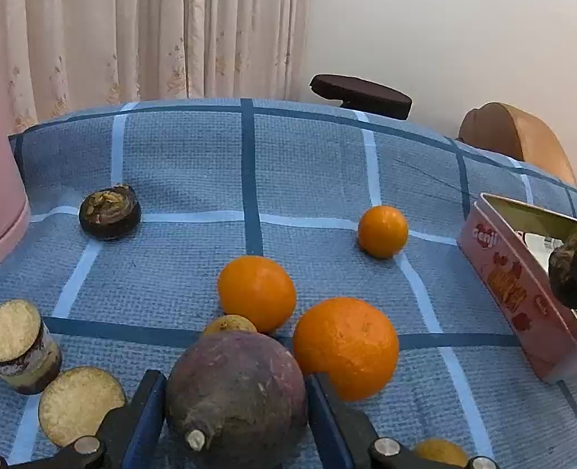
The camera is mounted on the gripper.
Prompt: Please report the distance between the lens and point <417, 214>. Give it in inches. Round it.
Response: 11

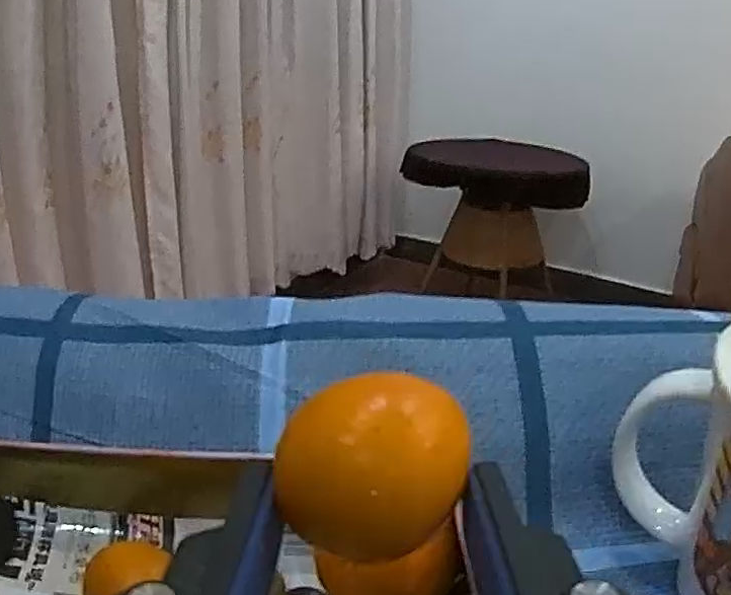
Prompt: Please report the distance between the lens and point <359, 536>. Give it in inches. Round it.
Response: 4

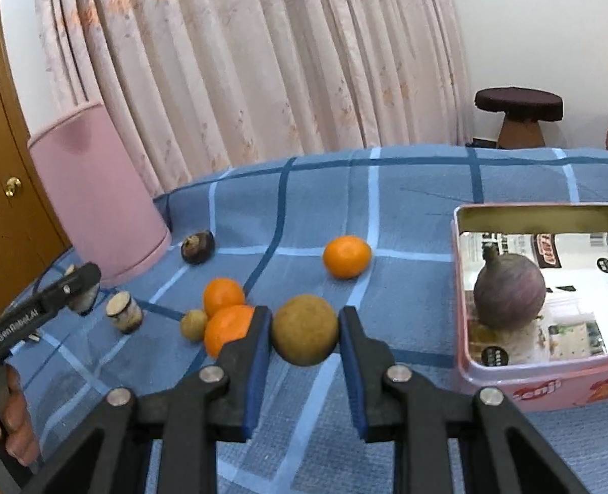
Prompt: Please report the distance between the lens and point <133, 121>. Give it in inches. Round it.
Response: 34

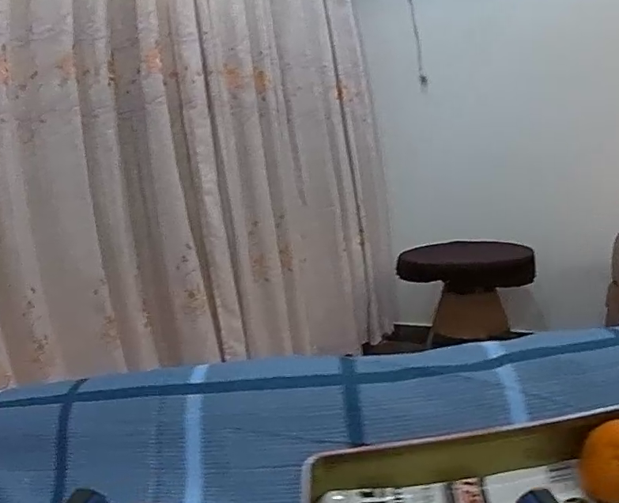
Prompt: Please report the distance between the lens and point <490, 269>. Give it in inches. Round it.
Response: 74

